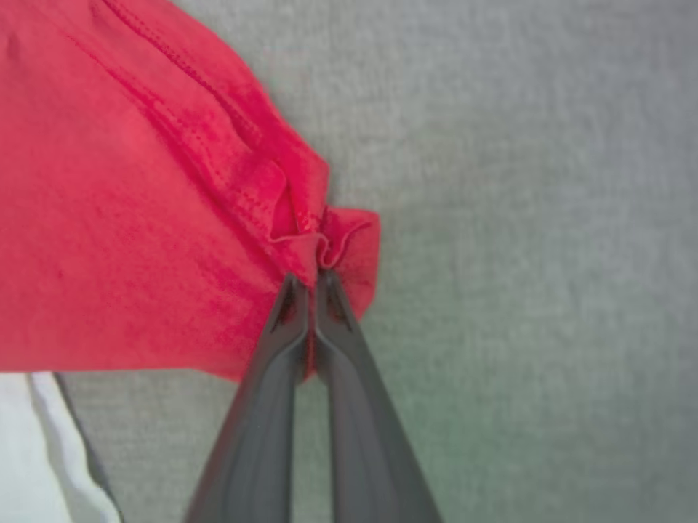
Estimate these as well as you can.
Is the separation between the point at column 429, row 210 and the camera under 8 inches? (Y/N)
Y
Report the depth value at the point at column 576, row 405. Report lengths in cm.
10.6 centimetres
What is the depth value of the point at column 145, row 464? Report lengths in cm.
10.2 centimetres
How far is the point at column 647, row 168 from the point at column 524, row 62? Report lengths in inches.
1.8 inches
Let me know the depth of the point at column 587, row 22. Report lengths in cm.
10.5 centimetres
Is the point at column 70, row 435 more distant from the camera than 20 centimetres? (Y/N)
N
